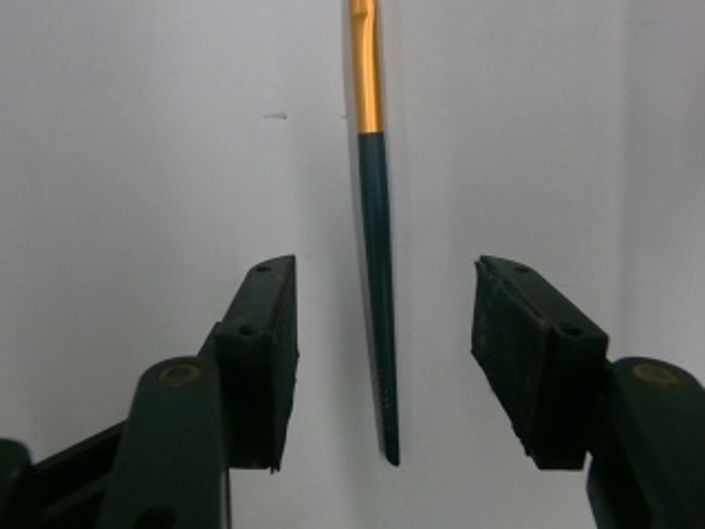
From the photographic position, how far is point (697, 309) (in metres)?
0.160

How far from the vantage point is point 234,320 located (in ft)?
0.243

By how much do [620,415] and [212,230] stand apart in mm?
114

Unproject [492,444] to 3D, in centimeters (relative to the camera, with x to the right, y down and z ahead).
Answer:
(4.8, 6.2, 16.7)

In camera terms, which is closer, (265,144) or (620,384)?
(620,384)

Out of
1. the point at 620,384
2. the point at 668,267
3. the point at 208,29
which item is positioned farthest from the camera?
the point at 668,267

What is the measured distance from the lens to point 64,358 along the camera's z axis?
14.9cm

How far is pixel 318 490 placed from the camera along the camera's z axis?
0.166 meters

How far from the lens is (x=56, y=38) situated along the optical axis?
0.127m

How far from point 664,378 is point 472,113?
9.4 centimetres

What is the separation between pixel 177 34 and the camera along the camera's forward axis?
12.8 cm

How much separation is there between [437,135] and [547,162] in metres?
0.035

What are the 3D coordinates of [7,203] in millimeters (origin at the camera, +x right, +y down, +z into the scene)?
(-100, -18, 136)

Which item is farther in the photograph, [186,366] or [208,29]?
[208,29]

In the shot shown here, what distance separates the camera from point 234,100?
0.439 ft

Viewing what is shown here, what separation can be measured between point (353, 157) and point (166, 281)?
0.068m

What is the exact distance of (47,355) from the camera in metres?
0.148

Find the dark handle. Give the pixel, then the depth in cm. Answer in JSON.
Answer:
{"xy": [377, 243], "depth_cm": 14.1}
